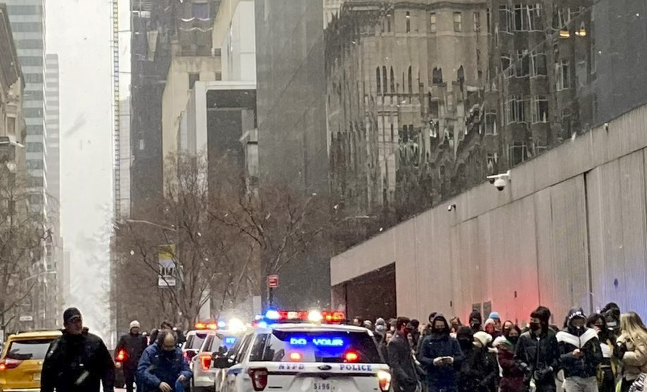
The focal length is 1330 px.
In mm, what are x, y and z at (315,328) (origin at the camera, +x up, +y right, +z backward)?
(-1643, -98, -16426)

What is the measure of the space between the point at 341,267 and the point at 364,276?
381cm

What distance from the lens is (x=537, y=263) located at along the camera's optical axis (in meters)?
30.1

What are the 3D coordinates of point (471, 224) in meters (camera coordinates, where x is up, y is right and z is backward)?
(-0.76, 3.96, -35.97)

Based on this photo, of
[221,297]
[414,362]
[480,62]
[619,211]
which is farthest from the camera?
[221,297]

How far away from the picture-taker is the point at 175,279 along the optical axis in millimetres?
67908

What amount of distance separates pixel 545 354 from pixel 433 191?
25554mm

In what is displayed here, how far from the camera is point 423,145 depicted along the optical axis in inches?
1648

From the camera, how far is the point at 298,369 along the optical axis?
52.4 feet

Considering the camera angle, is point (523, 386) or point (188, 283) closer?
point (523, 386)

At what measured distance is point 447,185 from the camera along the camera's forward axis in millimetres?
38944

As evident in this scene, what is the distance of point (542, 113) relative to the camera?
30020mm

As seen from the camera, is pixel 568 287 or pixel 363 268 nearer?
pixel 568 287

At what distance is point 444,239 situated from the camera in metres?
38.9

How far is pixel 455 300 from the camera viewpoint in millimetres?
37687

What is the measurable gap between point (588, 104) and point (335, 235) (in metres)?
30.7

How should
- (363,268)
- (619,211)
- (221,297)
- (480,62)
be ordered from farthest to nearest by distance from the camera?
(221,297) → (363,268) → (480,62) → (619,211)

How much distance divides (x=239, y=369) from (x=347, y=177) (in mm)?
37749

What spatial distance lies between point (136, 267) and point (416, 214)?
3531cm

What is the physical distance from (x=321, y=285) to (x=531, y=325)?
48.9 metres

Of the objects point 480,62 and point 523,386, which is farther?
point 480,62

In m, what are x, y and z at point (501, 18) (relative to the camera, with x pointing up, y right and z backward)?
(4.46, 4.46, -33.80)

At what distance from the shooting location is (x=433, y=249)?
40.3 meters
